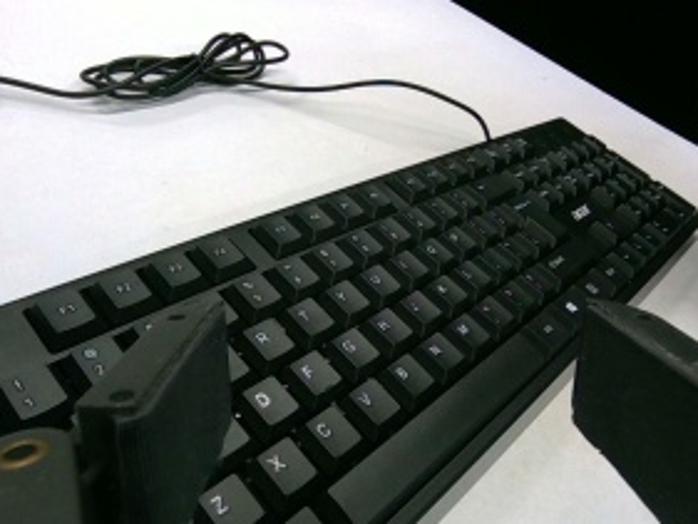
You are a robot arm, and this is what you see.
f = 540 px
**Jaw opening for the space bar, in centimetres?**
1.5 cm.

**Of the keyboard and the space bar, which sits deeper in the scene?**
The keyboard.

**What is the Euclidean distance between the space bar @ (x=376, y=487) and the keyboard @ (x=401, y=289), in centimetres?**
8.5 cm.

